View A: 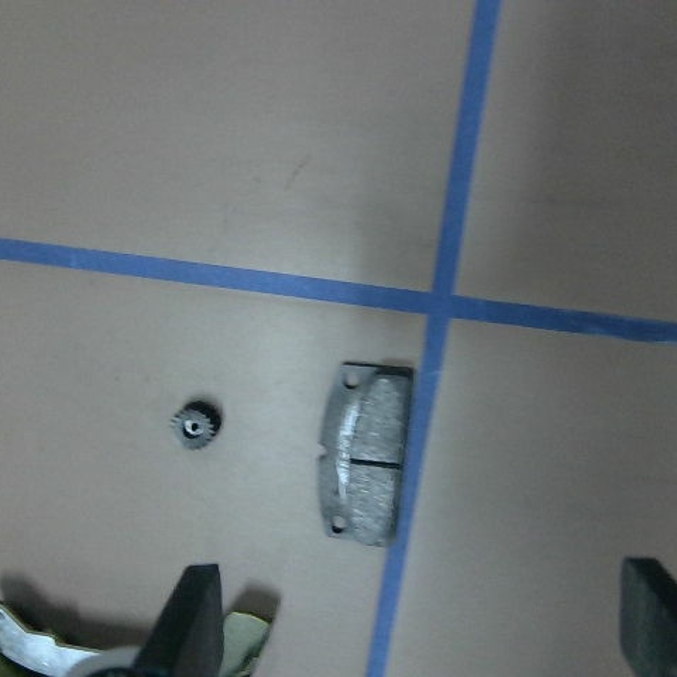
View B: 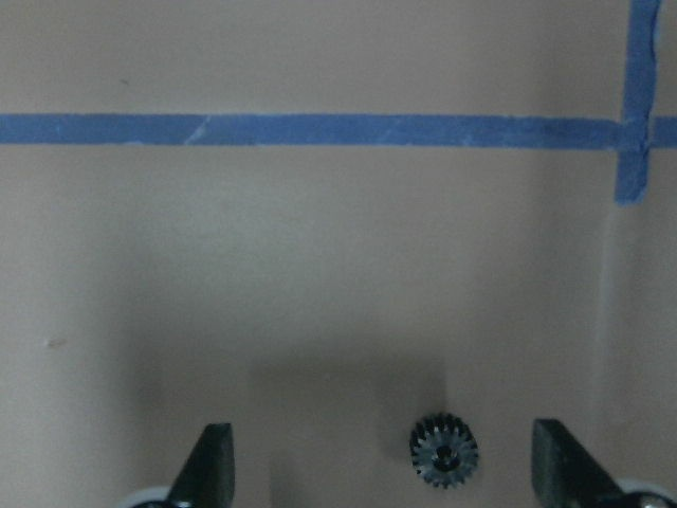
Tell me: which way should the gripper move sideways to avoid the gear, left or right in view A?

Right

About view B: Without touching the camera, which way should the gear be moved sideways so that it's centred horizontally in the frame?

Left

